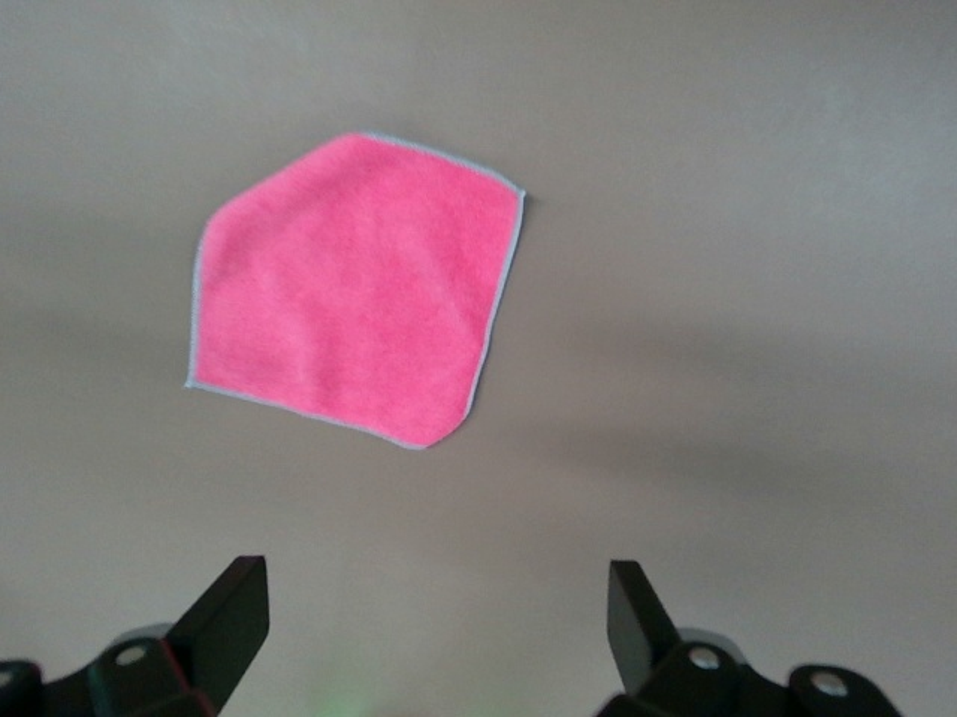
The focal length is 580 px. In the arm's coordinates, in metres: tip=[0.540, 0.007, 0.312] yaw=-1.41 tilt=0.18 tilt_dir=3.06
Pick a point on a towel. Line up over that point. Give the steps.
Towel: pixel (350, 275)
Spot straight below the gripper: (480, 325)
Error right in the image ≈ -0.102 m
Error up in the image ≈ 0.040 m
Image right, in the arm's axes = (cos(yaw), sin(yaw)) = (cos(-1.41), sin(-1.41)) = (0.160, -0.987)
Image up, in the arm's axes = (-sin(yaw), cos(yaw)) = (0.987, 0.160)
Move = error right · image right + error up · image up = -0.102 · (0.160, -0.987) + 0.040 · (0.987, 0.160) = (0.023, 0.107) m
Target = tip + move = (0.540, 0.007) + (0.023, 0.107) = (0.563, 0.114) m
Length of the move = √(0.023² + 0.107²) = 0.109 m
Lined up already (within 0.02 m)? 0.109 ≥ 0.02, so no
